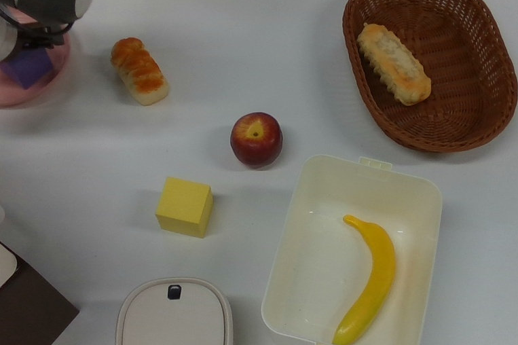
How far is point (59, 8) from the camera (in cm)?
66.2
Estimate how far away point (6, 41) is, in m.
0.741
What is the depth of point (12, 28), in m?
0.754
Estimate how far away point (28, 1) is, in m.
0.656
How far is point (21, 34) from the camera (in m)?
0.818
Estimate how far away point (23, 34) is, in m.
0.827
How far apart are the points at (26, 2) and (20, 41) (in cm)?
17.3
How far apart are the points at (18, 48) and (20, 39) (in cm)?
1.2
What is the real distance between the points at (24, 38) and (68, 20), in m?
0.179
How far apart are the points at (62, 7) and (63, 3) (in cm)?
0.6
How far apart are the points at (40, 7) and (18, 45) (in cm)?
17.5
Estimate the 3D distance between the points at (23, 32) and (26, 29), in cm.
2.0
